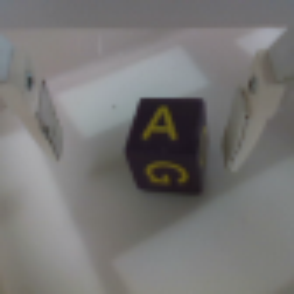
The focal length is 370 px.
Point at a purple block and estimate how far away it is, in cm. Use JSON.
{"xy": [173, 148], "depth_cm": 14.0}
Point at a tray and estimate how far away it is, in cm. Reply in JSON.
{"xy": [71, 229], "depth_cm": 16.2}
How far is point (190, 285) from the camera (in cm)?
13.7
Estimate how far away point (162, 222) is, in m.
0.16
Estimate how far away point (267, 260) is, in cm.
14.1
